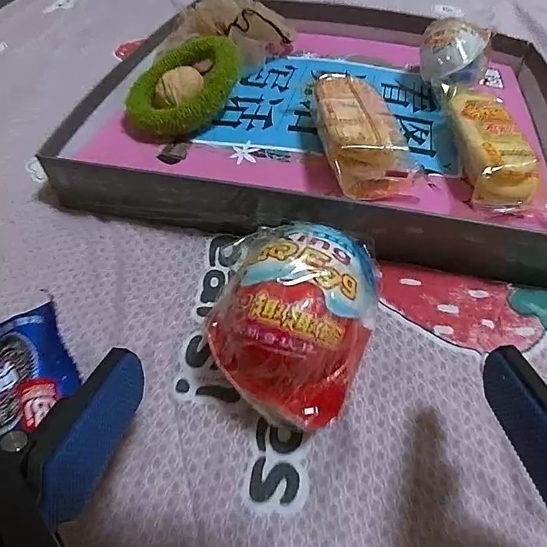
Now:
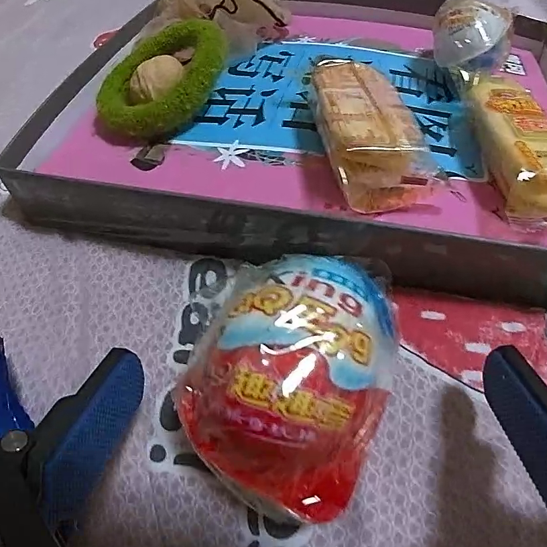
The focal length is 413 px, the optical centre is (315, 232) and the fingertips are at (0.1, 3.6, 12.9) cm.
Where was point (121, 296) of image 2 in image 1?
[151, 265]
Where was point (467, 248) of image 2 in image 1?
[440, 229]
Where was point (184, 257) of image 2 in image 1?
[205, 235]
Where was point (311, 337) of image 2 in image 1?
[311, 274]
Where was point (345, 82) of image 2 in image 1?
[341, 93]
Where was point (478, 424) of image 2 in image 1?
[447, 367]
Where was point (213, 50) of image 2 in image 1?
[230, 64]
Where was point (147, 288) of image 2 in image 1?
[174, 259]
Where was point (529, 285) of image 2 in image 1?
[494, 262]
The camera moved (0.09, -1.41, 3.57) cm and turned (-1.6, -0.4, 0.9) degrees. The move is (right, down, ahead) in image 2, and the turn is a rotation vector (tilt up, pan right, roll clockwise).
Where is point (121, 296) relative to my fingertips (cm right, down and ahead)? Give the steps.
Match in image 1: (151, 265)
Lens distortion: too large to triangulate
Estimated depth ≈ 14.8 cm
Right of the camera ≈ -7.6 cm
Down from the camera ≈ 2.5 cm
Offset = (right, down, depth) - fingertips = (-7.6, 2.5, 14.8) - (0.1, 3.6, 12.9) = (-7.7, -1.1, 1.9) cm
If I closed now, would that point be between the fingertips? no
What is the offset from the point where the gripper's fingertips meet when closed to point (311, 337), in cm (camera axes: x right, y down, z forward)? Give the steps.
Match in image 1: (311, 274)
Lens distortion: small
With the camera's turn undone = (311, 274) rotated by (1.6, 0.4, -0.9) degrees = (314, 262)
Disparity in y = 262 - 337 = -75 px
Pixels from centre = 262 - 232 = 30 px
Depth = (focal length × move down - pixels from centre × move ahead) / disparity = (413 × (-1.41) - 30 × 3.57) / (-75) = (-582.33 - 107.1) / (-75) = -689.43 / (-75) = 9.2 cm
Right of the camera = (x - centre x) × depth / focal length = (311 - 315) × 9.2 / 413 = -0.1 cm
Down from the camera = (y - centre y) × depth / focal length = (337 - 232) × 9.2 / 413 = 2.3 cm
Offset = (right, down, depth) - fingertips = (-0.1, 2.3, 9.2) - (0.1, 3.6, 12.9) = (-0.2, -1.3, -3.7) cm
If I closed now, would that point be between the fingertips? no
